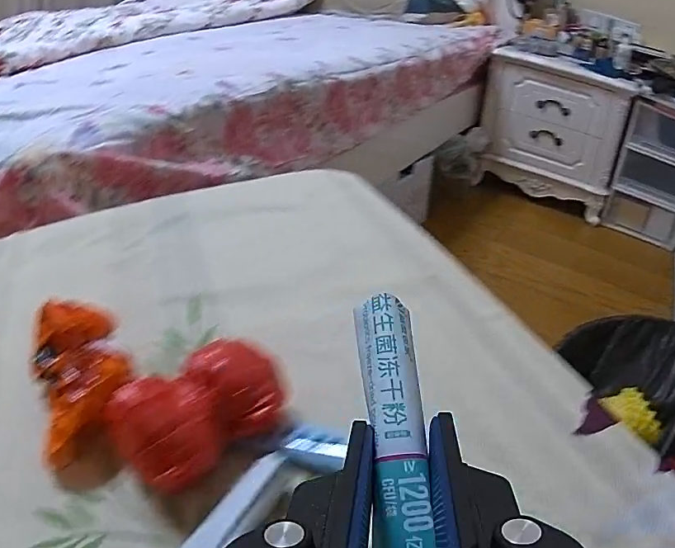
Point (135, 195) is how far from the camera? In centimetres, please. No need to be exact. 61 centimetres.
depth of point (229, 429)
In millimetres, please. 195 millimetres.
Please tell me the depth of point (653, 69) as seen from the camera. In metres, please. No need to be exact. 1.45 metres.
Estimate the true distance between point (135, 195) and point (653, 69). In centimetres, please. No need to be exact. 173 centimetres.
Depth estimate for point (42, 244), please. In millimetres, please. 342 millimetres.
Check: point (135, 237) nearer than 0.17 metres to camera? No.
